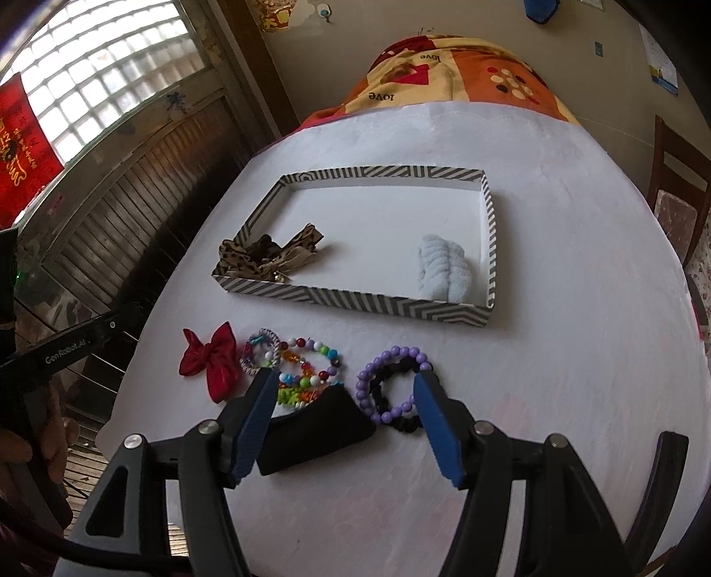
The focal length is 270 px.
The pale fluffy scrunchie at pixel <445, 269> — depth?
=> 232 mm
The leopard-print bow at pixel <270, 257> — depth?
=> 337 mm
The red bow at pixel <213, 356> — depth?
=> 277 mm
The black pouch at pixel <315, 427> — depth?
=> 194 mm
